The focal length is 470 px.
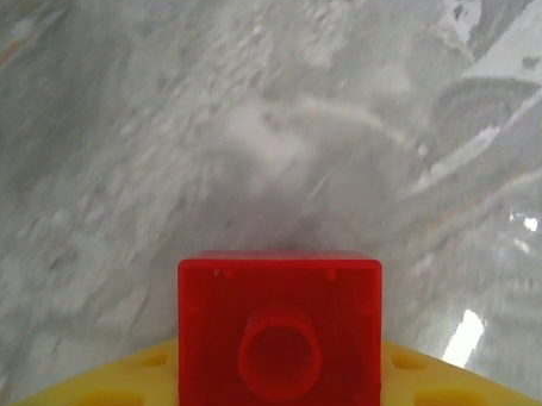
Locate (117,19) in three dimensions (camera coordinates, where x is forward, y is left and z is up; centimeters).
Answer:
(10.3, 3.4, 4.1)

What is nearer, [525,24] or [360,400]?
[360,400]

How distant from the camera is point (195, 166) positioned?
0.338 ft

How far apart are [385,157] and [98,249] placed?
6.7 centimetres

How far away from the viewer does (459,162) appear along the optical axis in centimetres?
10.4

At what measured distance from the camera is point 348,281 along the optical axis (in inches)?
2.79

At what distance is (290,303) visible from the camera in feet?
0.23

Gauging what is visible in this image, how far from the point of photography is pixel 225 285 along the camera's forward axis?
69 millimetres

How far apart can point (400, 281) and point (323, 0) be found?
6.5 centimetres

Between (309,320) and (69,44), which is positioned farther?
(69,44)

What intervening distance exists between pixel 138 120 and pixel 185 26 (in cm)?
2.3

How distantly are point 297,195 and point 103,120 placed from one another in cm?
4.6

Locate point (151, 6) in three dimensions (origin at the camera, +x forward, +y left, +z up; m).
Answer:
(0.103, 0.027, 0.044)

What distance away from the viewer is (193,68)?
103mm

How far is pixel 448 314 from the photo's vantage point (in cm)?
10.4

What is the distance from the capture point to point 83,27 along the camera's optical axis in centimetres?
10.3

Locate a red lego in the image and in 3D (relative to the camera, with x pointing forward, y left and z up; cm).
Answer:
[280, 357], at (6.9, -0.1, -2.3)
